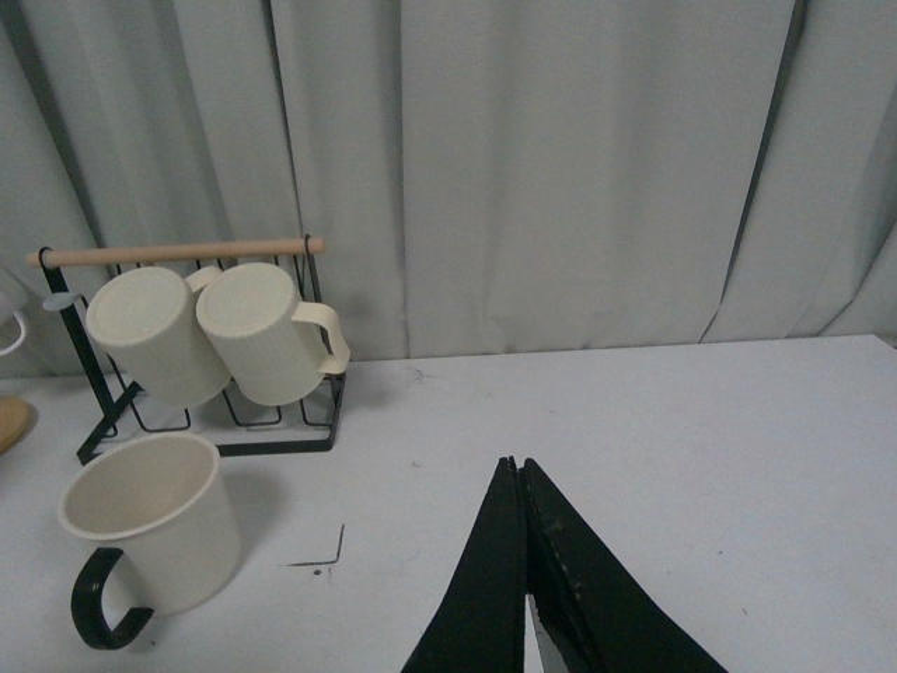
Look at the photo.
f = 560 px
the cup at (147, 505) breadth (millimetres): 84
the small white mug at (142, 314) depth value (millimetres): 407
